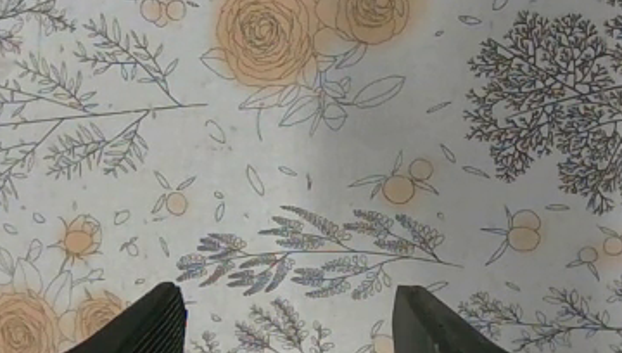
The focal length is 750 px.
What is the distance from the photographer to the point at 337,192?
0.28m

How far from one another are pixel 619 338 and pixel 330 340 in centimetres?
10.5

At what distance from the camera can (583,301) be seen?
0.27 m

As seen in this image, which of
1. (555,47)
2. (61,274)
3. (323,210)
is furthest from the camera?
(61,274)

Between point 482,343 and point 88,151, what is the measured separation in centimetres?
23.3

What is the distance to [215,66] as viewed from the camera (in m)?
0.29

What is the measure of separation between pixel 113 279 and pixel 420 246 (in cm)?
12.9

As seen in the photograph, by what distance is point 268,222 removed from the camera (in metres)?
0.29

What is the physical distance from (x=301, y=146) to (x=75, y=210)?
103 millimetres

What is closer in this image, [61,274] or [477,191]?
[477,191]

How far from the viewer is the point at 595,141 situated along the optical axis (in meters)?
0.26

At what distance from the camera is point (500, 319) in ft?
0.90

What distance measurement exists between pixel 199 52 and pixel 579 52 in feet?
0.46

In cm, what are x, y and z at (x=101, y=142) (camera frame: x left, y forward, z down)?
(8.6, 30.6, -1.4)

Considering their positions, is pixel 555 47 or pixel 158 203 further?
pixel 158 203

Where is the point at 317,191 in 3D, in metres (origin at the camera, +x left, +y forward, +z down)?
(-0.002, 0.285, 0.006)

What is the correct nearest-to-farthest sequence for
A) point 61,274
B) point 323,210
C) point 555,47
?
point 555,47, point 323,210, point 61,274

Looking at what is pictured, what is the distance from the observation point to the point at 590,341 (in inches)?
10.46

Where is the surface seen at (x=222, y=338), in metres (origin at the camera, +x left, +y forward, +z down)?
(0.036, 0.301, 0.066)

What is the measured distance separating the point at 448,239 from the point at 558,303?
4.5 cm

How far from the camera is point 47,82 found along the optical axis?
0.31 metres

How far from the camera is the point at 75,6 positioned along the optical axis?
30.3 cm
